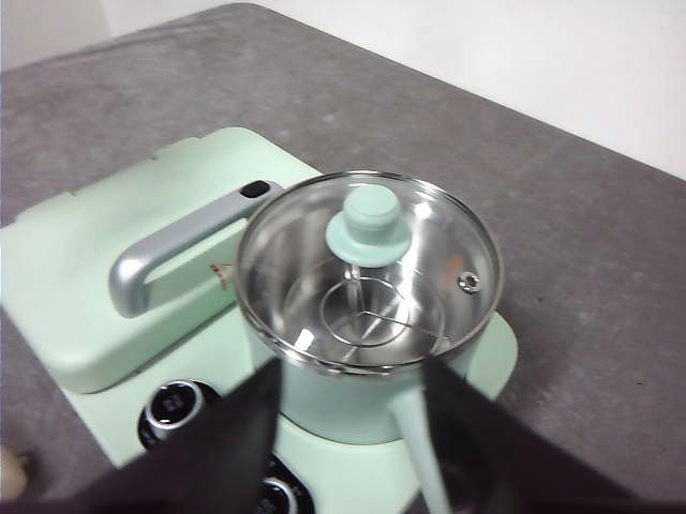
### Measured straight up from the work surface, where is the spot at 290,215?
13.0 cm

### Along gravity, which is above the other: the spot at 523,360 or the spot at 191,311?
the spot at 191,311

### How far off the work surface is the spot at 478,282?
13.1 cm

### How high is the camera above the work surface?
34.9 cm

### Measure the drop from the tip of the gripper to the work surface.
23.9 cm

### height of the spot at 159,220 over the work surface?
8.7 cm

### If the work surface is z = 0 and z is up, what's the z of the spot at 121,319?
8.8 cm

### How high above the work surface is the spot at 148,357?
6.2 cm

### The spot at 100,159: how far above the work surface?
0.0 cm

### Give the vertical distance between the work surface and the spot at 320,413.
8.6 cm

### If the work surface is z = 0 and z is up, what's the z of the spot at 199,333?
5.5 cm

